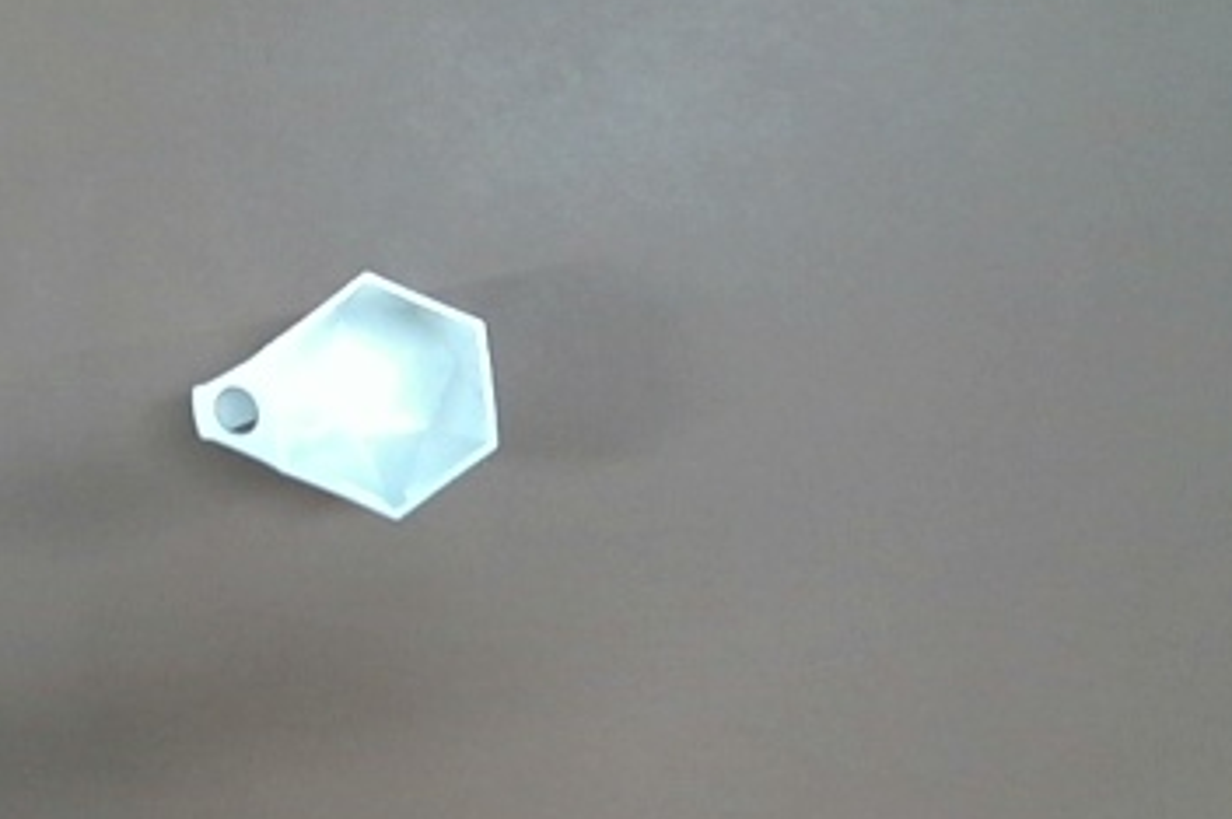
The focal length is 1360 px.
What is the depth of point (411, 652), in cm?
59.4
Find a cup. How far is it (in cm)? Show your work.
Pixel: (379, 397)
Opposite edges: (265, 347), (494, 444)
Size in the image = sqrt((494 - 265)**2 + (444 - 347)**2) = 249 px
True size ~ 9.8 cm
Depth = focal length * true size / size in the image = 1360 * 9.8 / 249 = 53.5 cm
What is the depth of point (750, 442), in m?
0.576
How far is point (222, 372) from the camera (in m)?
0.565
